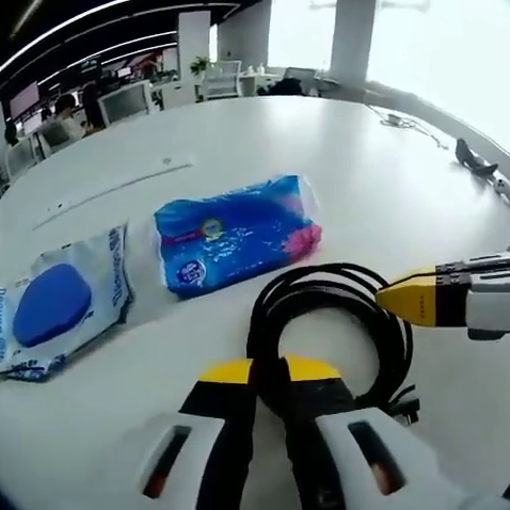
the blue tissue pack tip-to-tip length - 13.2 cm
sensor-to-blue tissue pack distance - 18.9 cm
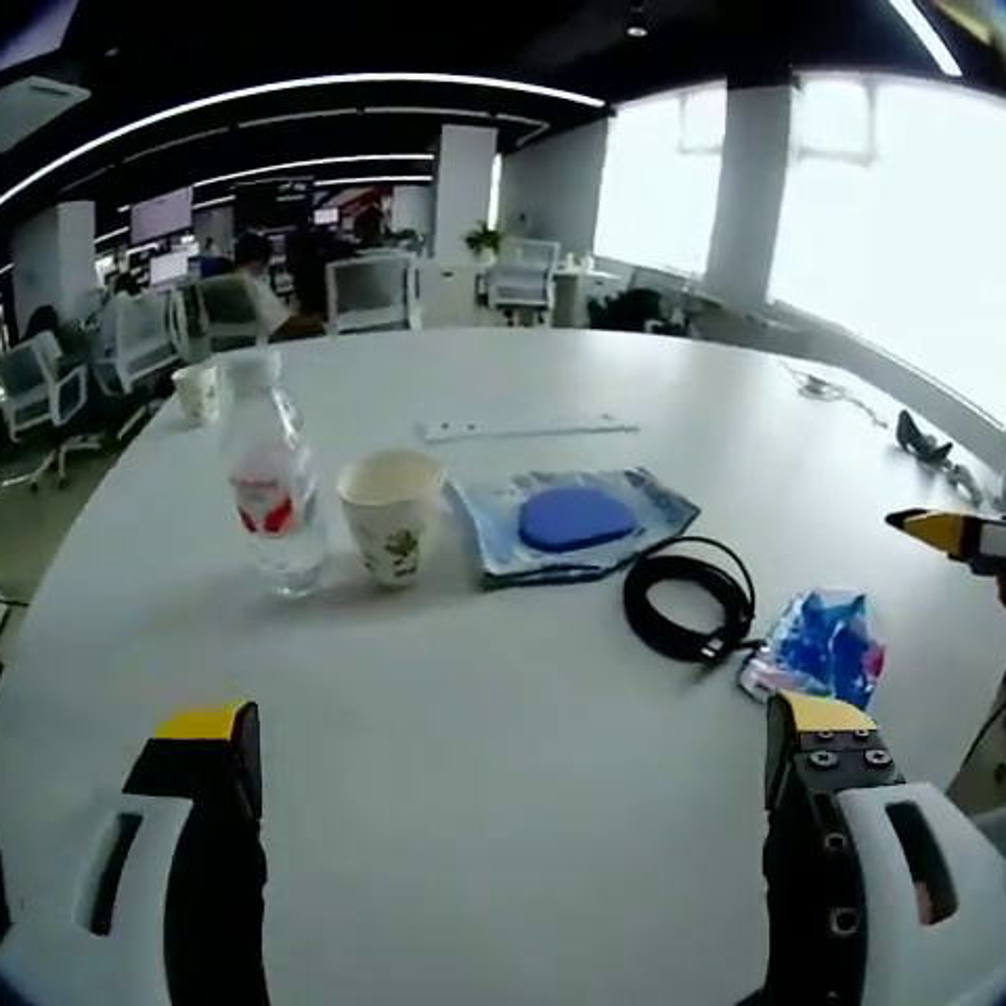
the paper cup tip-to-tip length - 9.0 cm
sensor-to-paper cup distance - 27.5 cm
